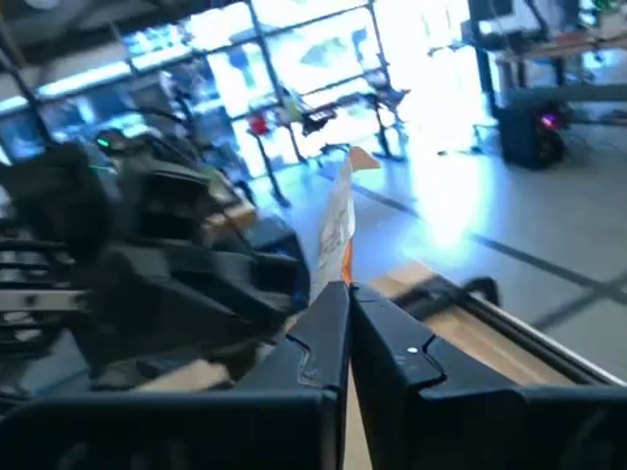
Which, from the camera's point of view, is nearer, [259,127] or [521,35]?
[521,35]

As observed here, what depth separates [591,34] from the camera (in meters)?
3.008

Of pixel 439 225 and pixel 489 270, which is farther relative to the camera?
pixel 439 225

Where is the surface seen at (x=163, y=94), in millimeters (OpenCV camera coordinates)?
(-1594, -1499, 4522)

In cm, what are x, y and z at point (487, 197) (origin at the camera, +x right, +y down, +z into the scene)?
(130.6, -28.0, 317.7)

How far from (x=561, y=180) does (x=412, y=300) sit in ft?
9.350

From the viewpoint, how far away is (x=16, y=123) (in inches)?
146.66

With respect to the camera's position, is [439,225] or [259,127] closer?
[439,225]

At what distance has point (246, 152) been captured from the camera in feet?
15.905

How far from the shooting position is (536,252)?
2.316 m

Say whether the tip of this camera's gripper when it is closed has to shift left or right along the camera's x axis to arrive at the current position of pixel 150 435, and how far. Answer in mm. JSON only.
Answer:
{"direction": "left", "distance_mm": 24}

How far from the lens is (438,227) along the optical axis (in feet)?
9.836

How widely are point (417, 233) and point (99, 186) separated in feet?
9.481

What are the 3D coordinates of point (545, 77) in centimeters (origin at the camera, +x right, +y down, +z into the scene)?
(199.2, -135.3, 361.5)

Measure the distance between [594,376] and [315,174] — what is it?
15.135ft

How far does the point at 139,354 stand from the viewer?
0.653 feet

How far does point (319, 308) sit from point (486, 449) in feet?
0.157

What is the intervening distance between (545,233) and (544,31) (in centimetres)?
204.6

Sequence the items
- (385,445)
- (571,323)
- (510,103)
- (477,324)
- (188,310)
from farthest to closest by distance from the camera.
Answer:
(510,103), (571,323), (477,324), (188,310), (385,445)

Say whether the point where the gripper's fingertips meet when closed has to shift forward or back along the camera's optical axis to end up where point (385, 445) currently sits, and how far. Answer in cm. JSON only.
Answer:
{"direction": "back", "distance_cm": 3.3}

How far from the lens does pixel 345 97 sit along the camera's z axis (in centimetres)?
485.0

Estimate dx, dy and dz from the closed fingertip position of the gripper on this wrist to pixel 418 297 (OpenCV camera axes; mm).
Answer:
(177, 92, 651)

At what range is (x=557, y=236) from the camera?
238.8cm

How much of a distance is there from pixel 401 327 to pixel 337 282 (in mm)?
28

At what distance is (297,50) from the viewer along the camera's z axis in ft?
15.478

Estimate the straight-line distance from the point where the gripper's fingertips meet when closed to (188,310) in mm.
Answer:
106

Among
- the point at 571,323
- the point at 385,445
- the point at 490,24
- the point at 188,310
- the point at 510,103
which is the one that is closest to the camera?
the point at 385,445
